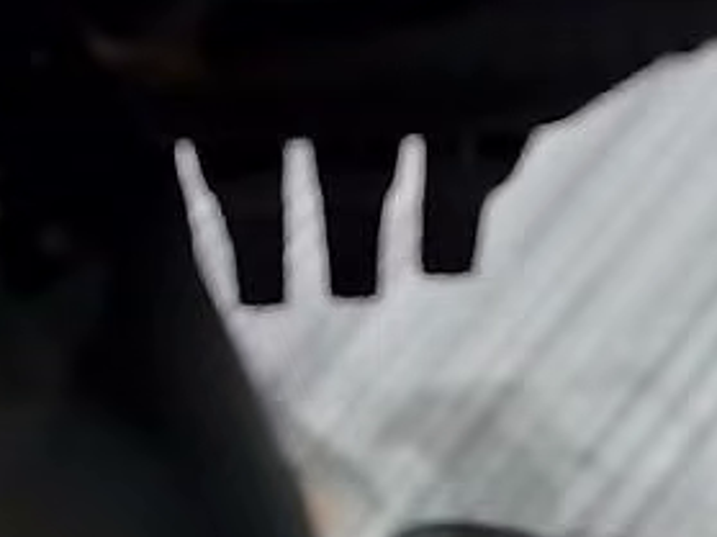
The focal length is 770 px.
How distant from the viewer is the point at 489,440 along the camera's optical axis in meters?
0.570

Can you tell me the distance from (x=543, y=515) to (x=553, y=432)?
0.199 ft

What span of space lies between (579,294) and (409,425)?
0.166 metres

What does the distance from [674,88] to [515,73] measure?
633 millimetres

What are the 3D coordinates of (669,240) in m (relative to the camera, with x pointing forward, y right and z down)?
(0.609, 0.244, -0.022)

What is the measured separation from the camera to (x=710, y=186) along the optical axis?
2.025 feet

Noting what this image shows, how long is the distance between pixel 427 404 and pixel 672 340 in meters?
0.198

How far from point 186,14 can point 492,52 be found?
0.069ft

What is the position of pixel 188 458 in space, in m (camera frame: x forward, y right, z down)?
(0.065, -0.014, 0.016)

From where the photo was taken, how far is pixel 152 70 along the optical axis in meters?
0.054

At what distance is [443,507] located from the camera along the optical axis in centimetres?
55.9

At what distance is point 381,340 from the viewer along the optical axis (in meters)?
0.584

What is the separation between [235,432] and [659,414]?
0.580 metres

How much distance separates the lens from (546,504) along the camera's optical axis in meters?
0.566

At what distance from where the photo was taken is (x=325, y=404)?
0.581m

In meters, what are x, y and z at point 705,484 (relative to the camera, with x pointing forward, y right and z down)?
(0.580, 0.263, 0.164)

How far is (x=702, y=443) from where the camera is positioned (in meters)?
0.586

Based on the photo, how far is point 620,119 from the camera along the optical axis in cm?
62.2
